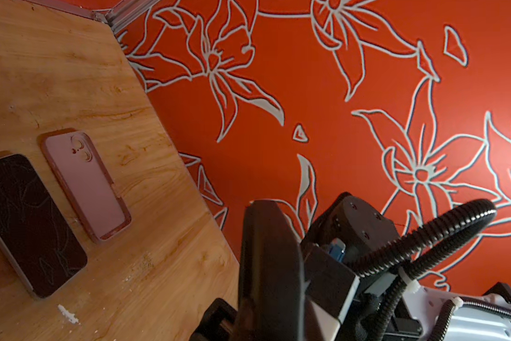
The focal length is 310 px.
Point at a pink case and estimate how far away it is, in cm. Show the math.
Position in the image: (87, 186)
Endpoints: (60, 132), (113, 234)
Size in pixels = sqrt((113 - 60)**2 + (234 - 132)**2) = 115 px
Physical size ~ 15.2 cm
Distance from the camera = focal length * physical size / size in pixels = 310 * 15.2 / 115 = 41.0 cm
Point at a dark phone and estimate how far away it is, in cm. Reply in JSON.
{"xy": [22, 222], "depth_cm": 33.4}
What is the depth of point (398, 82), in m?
0.680
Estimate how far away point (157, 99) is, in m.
0.779
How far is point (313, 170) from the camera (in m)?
0.741
